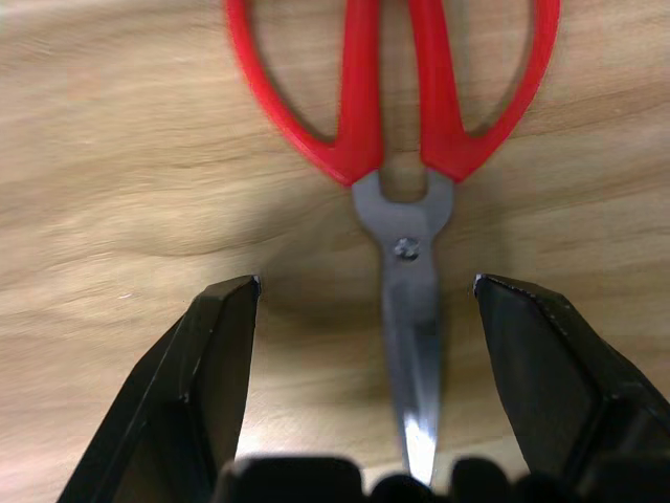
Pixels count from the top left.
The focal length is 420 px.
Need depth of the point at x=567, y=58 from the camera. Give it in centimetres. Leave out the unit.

11.2

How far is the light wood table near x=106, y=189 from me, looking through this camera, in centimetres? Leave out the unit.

10.8

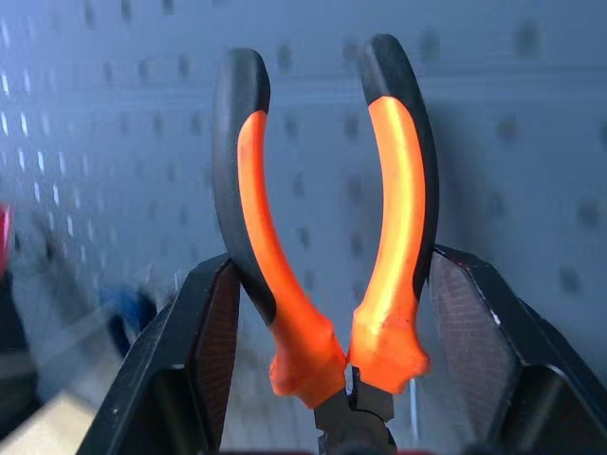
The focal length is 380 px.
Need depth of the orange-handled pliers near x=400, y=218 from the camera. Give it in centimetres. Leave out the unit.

8.6

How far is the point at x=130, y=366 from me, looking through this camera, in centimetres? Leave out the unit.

6.4

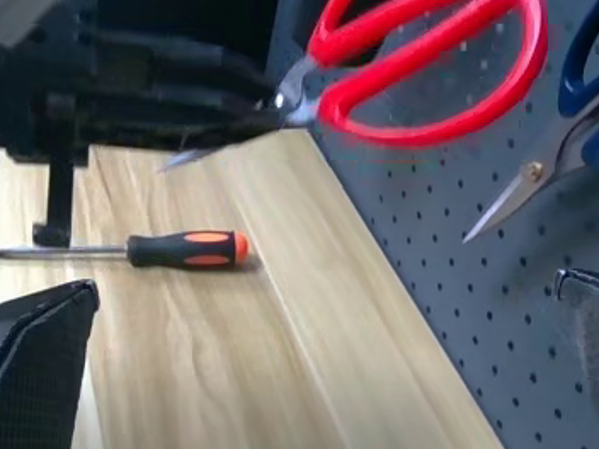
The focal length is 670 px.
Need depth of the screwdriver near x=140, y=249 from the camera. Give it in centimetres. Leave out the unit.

45.2

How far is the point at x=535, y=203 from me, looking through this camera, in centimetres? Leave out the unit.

36.0

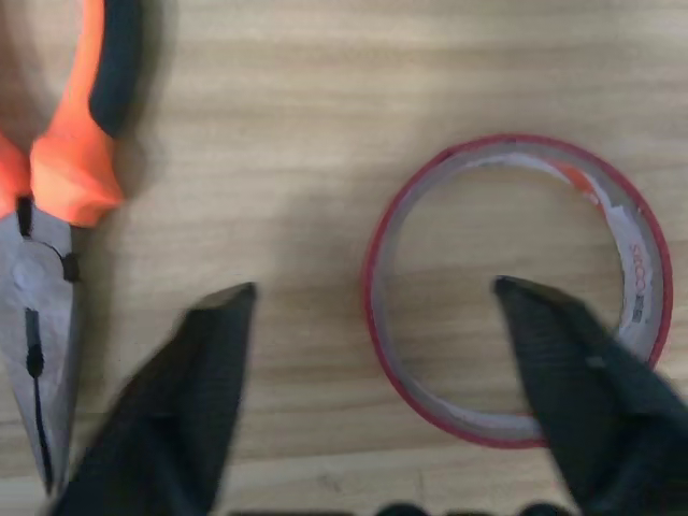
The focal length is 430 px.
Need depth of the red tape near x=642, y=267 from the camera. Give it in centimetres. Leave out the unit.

13.8

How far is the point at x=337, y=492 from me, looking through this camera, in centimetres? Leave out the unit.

13.4

